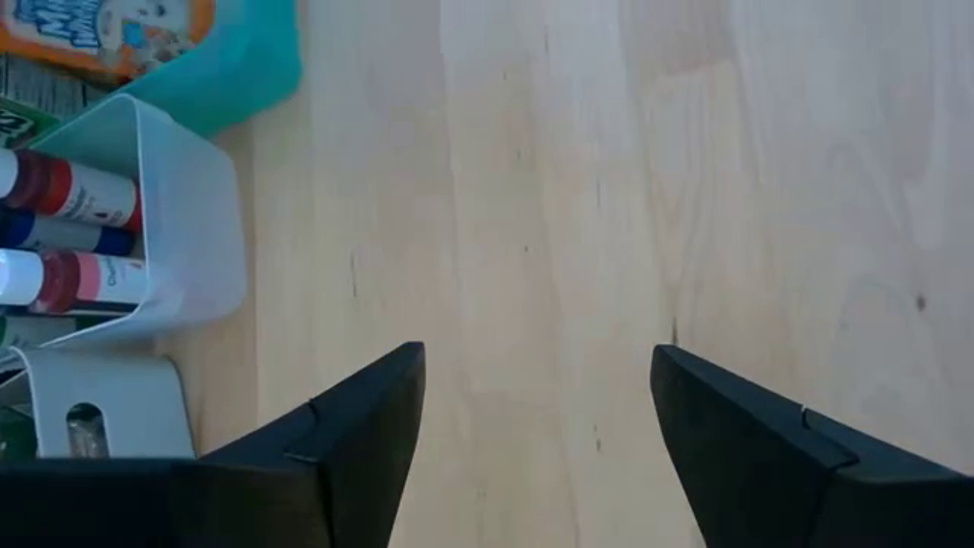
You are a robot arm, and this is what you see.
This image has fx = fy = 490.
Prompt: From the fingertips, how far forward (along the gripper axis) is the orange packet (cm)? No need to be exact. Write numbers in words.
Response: Twenty-four centimetres.

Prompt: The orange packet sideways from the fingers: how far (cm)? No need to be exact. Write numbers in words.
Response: Left twenty-nine centimetres.

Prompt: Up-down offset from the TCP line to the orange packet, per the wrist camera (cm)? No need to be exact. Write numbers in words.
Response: Up ten centimetres.

